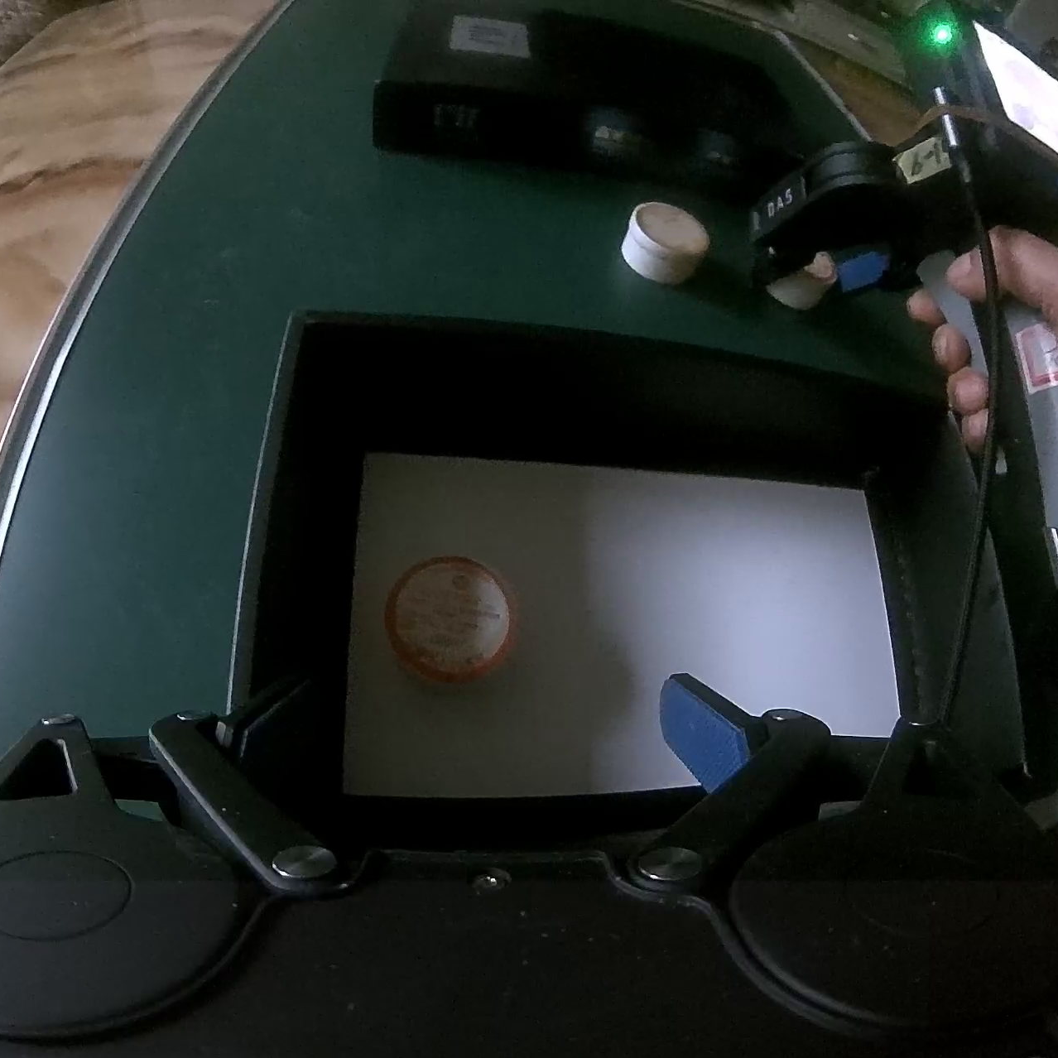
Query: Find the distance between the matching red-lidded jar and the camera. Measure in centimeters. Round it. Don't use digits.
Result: eighteen centimetres
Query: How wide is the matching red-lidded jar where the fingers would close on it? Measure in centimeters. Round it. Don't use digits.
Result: four centimetres
